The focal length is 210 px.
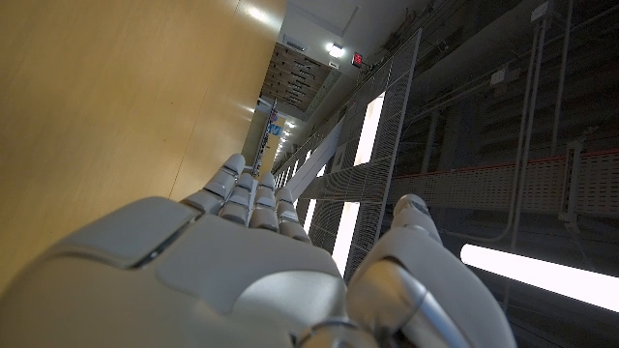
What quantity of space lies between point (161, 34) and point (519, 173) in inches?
94.66

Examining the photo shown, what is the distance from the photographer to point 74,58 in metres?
0.18

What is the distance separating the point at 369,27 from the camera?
500.0 cm

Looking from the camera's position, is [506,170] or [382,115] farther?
[382,115]

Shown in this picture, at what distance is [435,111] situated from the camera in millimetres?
3499

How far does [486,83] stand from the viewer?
257.6 centimetres

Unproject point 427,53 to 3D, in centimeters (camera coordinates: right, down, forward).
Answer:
(231.4, -221.9, 410.2)

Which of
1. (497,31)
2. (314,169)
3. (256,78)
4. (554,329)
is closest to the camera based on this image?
(256,78)

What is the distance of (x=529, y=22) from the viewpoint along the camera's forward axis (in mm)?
2308

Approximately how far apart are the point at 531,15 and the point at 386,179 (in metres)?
2.05

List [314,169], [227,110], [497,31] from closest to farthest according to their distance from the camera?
1. [227,110]
2. [497,31]
3. [314,169]

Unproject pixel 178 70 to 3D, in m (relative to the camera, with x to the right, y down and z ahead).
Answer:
(-0.199, -0.158, 0.336)

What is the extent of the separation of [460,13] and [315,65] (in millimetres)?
3363

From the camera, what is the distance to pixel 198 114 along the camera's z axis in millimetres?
464

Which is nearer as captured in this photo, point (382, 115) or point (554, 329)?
point (554, 329)

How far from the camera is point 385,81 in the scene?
393.7 centimetres

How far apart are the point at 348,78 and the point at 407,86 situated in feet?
9.86

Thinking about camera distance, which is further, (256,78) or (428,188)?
(428,188)

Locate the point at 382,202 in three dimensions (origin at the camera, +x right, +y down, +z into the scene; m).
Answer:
(1.052, 0.295, 2.945)

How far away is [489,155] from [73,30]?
12.921ft

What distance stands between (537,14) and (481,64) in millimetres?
902

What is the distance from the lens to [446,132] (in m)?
3.42

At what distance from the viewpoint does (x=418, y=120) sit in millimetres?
3838
